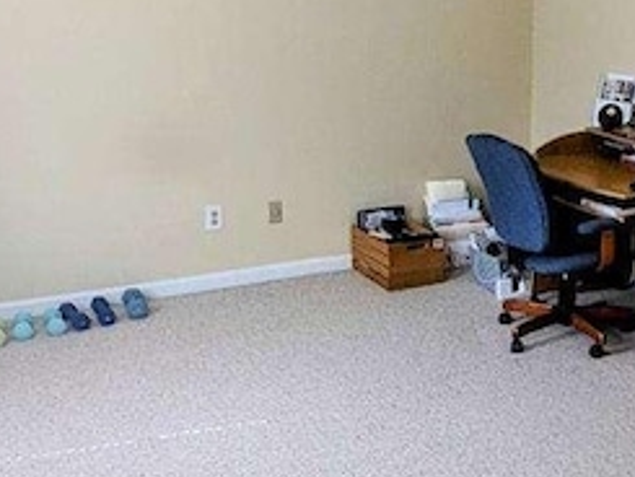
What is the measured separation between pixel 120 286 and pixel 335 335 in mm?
1107

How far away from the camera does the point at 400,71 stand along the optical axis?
454 cm

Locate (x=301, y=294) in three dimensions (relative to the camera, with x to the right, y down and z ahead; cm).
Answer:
(-6, 26, 436)

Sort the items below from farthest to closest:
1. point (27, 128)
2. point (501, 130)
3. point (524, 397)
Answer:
1. point (501, 130)
2. point (27, 128)
3. point (524, 397)

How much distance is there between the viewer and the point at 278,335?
3864 mm

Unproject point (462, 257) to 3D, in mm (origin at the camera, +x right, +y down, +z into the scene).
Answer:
(758, 101, 4645)

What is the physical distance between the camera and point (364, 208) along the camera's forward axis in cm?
465

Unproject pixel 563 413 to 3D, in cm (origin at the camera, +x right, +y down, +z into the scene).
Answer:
(83, 59, 299)

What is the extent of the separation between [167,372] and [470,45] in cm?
230

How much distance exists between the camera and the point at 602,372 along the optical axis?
3285mm

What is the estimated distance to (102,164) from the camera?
4174mm

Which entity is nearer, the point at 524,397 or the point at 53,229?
the point at 524,397

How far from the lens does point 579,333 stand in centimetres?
365

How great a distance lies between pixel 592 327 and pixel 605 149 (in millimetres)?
1028

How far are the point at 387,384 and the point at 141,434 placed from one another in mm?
851

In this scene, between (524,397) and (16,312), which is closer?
(524,397)

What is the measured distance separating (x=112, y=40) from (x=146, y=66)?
17 cm

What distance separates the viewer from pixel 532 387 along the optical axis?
10.5 feet

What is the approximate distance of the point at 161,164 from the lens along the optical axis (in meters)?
4.26

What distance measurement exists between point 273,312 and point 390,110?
1.21 metres

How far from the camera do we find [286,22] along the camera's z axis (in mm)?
4282

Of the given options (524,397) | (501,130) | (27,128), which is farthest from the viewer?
(501,130)

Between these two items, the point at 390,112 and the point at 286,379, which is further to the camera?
the point at 390,112
